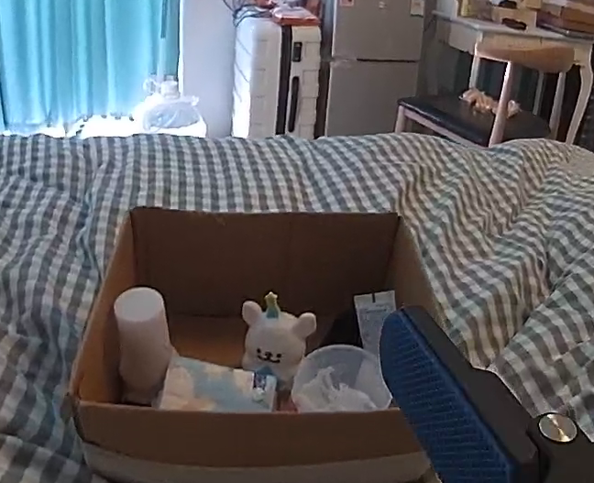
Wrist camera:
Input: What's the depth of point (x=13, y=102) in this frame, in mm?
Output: 2231 mm
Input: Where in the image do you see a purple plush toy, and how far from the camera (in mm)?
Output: Not in view
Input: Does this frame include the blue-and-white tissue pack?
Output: Yes
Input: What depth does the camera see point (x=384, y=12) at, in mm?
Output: 2060 mm
